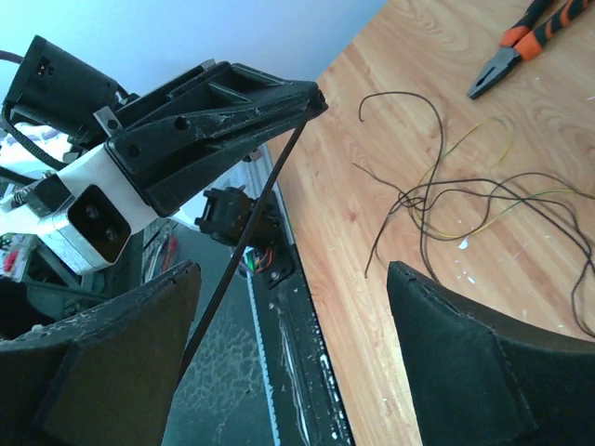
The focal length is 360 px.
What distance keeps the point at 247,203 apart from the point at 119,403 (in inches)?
19.98

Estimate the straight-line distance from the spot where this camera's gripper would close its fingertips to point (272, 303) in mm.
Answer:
477

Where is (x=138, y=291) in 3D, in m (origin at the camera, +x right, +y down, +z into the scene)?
(-0.046, 0.021, 0.106)

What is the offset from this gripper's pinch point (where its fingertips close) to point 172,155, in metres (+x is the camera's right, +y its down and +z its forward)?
(-0.068, -0.059, 0.072)

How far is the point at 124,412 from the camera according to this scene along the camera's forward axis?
8.6 cm

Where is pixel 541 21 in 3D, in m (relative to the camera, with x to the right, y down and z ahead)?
(0.292, -0.236, 0.424)

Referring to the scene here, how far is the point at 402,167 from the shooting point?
0.507m

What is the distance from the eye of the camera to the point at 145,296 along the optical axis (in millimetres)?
101

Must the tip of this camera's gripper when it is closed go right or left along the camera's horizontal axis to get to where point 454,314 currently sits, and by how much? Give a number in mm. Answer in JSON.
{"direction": "right", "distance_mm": 46}

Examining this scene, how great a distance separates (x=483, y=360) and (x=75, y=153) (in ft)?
1.250

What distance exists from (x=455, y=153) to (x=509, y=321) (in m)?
0.414

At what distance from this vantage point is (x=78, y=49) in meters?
0.650

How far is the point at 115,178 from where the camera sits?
23.0 cm

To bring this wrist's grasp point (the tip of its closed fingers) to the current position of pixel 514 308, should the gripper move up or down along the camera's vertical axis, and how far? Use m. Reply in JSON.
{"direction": "down", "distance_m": 0.066}

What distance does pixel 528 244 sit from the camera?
1.182 ft

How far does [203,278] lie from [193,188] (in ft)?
2.004

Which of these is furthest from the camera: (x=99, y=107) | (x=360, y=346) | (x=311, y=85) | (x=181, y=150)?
(x=360, y=346)

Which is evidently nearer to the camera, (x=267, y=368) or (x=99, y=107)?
(x=99, y=107)

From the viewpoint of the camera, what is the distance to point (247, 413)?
1.856 feet

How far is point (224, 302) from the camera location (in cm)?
71.3

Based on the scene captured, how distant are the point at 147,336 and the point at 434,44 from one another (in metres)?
0.588

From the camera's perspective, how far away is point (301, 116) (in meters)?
0.207

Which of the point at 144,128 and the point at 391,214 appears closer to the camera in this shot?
the point at 144,128

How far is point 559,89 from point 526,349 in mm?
441

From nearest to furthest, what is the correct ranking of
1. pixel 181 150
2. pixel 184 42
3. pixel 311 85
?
1. pixel 311 85
2. pixel 181 150
3. pixel 184 42

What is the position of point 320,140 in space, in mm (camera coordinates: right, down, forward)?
(47, -147, 664)
